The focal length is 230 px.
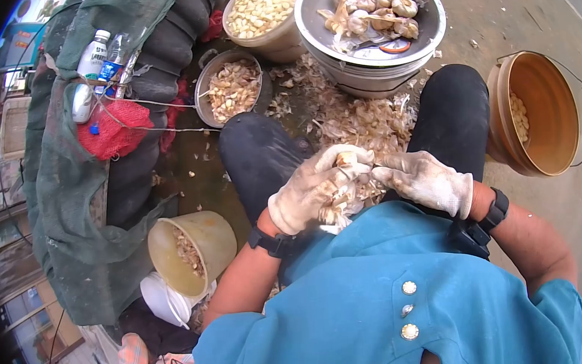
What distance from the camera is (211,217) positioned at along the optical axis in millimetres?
920

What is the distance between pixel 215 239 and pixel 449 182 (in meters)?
0.792

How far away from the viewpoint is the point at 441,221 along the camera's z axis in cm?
27.9

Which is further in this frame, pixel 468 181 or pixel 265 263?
pixel 265 263

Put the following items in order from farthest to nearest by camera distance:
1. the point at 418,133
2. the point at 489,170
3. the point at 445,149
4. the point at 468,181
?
the point at 489,170, the point at 418,133, the point at 445,149, the point at 468,181

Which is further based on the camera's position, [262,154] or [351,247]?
[262,154]

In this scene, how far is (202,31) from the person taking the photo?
663 mm

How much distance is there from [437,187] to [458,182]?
3.0 cm

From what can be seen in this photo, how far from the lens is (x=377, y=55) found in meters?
0.429

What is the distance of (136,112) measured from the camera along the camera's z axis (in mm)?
395

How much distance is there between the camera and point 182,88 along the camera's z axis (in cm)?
88.0

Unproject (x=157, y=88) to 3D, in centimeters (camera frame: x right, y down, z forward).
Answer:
(-40.6, -27.8, 55.2)

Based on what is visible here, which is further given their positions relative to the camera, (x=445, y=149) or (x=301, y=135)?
(x=301, y=135)

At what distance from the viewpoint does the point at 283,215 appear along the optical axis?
293mm

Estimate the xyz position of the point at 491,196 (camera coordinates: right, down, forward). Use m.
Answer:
(0.235, 0.015, 0.190)

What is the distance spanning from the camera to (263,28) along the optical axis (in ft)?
1.799

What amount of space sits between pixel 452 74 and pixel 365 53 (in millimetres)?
240

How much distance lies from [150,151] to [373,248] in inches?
34.49

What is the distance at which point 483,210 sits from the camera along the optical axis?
19.5 cm

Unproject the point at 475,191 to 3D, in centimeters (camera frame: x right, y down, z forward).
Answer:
(21.6, 1.0, 20.1)

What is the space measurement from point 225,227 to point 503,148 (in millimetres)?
985

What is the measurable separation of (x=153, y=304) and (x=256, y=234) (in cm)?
88.4

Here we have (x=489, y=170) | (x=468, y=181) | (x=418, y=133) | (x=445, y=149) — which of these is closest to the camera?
(x=468, y=181)
